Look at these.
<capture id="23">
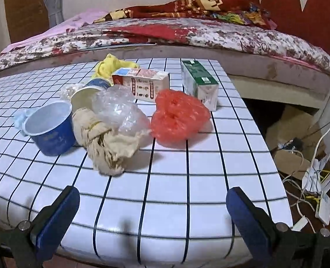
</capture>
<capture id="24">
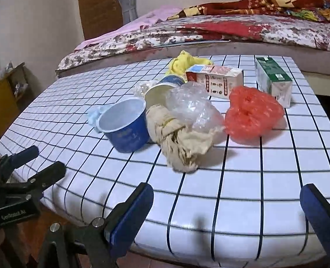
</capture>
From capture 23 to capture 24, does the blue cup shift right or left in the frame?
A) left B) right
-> B) right
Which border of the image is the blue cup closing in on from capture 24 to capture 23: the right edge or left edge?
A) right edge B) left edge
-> B) left edge
